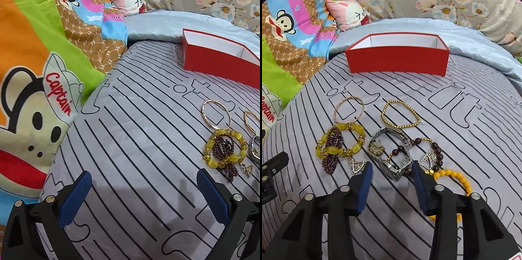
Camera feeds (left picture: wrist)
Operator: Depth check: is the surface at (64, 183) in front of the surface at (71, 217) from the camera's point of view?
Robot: no
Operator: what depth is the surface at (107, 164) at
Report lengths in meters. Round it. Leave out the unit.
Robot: 0.16
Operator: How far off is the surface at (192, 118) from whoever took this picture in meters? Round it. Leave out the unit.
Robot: 0.18
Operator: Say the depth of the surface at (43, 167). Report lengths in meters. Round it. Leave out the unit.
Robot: 0.16
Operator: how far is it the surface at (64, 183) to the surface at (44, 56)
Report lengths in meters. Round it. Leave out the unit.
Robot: 0.19
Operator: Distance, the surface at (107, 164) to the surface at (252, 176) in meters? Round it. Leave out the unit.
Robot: 0.20
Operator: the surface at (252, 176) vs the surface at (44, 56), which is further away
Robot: surface at (44, 56)
